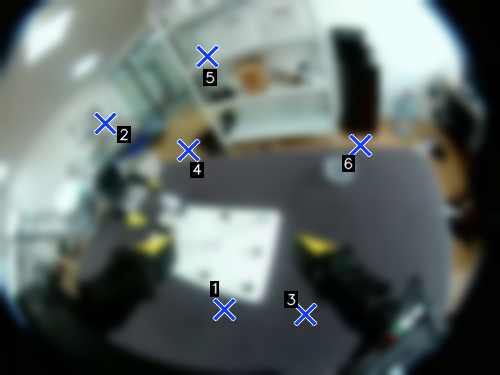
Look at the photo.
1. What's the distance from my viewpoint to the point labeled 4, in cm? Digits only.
223
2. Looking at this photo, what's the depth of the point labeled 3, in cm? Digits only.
16
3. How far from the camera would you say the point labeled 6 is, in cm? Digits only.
118
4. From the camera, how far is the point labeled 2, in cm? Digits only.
298
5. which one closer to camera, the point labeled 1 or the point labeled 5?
point labeled 1
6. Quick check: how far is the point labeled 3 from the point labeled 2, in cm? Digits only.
486
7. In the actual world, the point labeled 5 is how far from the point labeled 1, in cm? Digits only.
180
